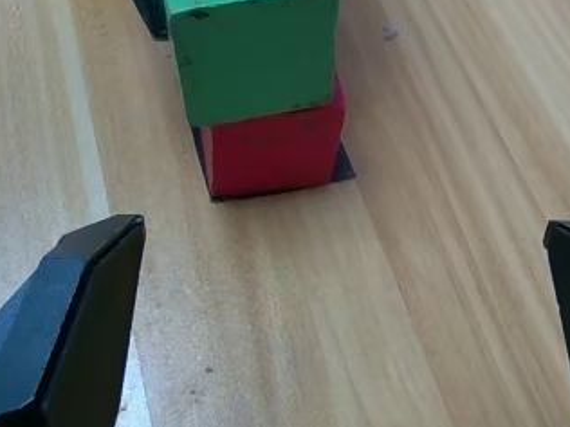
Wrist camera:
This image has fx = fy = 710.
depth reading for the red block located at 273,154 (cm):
21.3
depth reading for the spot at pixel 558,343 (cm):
21.2
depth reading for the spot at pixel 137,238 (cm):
12.4
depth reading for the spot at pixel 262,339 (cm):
20.6
